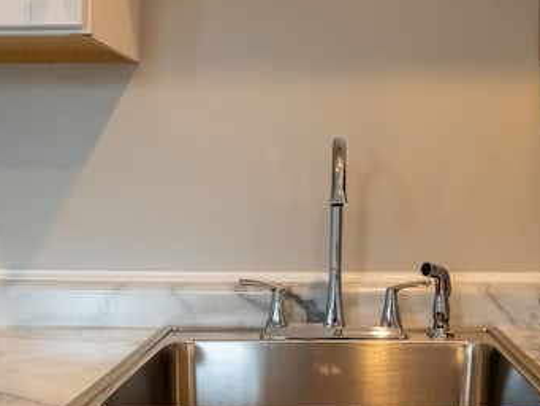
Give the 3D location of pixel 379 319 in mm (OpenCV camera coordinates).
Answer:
(207, 219, 1255)

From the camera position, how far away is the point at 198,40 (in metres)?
1.31

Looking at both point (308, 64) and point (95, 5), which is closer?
point (95, 5)

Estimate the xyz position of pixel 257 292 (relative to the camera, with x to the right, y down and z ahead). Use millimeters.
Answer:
(-22, 168, 1275)

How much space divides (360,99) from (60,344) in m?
0.70

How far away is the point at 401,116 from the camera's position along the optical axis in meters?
1.29

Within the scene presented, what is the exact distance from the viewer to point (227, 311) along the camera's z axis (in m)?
1.28

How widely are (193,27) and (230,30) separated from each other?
2.8 inches

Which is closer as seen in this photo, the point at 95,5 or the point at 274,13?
the point at 95,5

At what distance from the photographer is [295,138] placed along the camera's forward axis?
4.28 ft

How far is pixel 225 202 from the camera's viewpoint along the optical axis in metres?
1.32

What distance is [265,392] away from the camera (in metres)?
1.18

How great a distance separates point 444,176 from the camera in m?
1.28

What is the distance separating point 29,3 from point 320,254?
2.20 ft

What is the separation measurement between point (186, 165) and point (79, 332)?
364 millimetres

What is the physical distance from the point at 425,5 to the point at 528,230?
0.48m

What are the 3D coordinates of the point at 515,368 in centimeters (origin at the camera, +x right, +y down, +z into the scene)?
(38, 26, 102)

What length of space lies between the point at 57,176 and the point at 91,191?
7 cm

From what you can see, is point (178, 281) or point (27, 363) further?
point (178, 281)

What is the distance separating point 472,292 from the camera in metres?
1.25

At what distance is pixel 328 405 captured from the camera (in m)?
1.17
